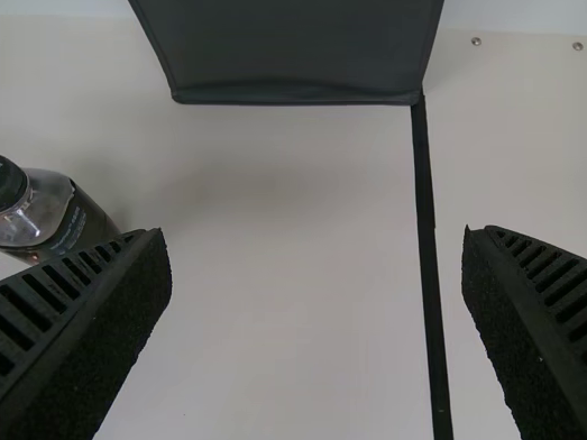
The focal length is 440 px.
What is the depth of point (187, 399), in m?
0.389
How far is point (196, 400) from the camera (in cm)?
38.9
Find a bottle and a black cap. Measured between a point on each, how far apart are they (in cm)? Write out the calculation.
Bottle: pixel (40, 214), depth ≈ 32.2 cm
Black cap: pixel (6, 177), depth ≈ 29.6 cm
Difference in the image plane ≈ 2.6 cm
Depth difference = 32.2 − 29.6 = 2.6 cm
Total distance = √(difference in the image plane² + depth difference²) = √(2.6² + 2.6²) = 3.7 cm
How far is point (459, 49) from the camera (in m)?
0.582
